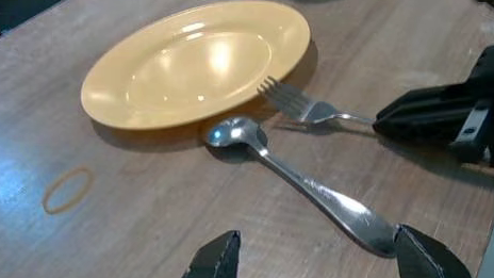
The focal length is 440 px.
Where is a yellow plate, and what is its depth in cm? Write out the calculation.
Location: (135, 79)
Endpoints: (82, 102), (307, 26)
Size in the image = √((307 - 82)² + (102 - 26)²) = 237 px
True size ≈ 20.9 cm
Distance = focal length · true size / size in the image = 440 · 20.9 / 237 = 38.8 cm
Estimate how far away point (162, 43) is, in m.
0.442
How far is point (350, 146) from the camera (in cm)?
28.9
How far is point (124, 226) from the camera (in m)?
0.278
